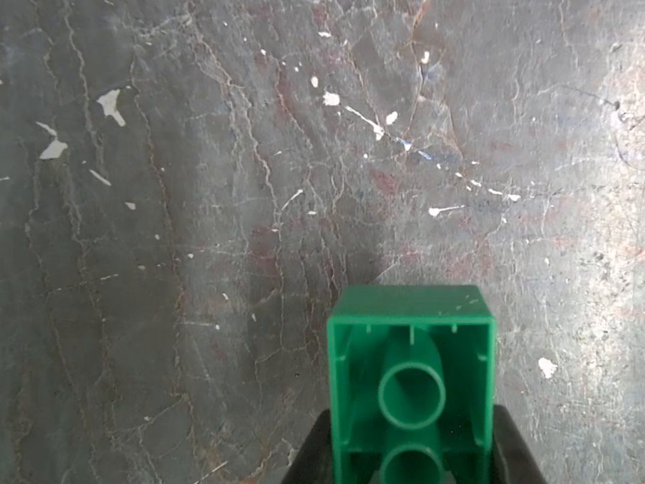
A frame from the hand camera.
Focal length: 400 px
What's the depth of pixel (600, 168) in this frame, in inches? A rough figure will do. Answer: Somewhere near 4 in.
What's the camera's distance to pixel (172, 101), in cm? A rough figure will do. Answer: Roughly 14 cm.
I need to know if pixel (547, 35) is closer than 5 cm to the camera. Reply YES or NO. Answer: NO.
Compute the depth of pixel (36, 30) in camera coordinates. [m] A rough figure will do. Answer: About 0.15 m.
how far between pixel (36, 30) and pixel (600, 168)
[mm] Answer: Approximately 184 mm.
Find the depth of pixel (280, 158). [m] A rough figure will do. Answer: 0.14 m or so.
